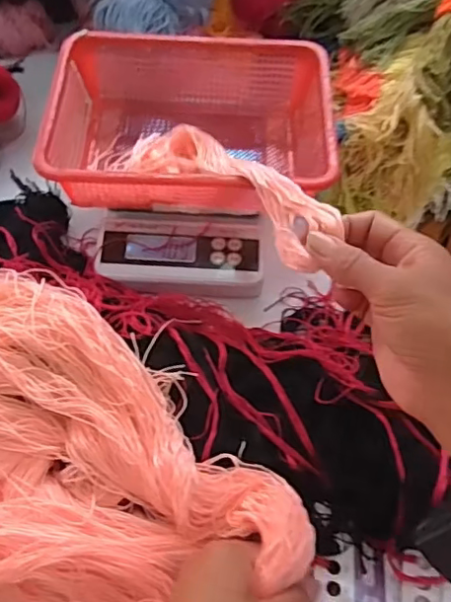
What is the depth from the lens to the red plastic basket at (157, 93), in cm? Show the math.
Opposite edges: (42, 118), (335, 132)
Real size across the view ≈ 27.5 cm
Size in pixels = √((335 − 42)² + (132 − 118)²) = 293 px
Focal length ≈ 570 px
Depth = focal length × real size ÷ size in pixels = 570 × 27.5 ÷ 293 = 53.5 cm
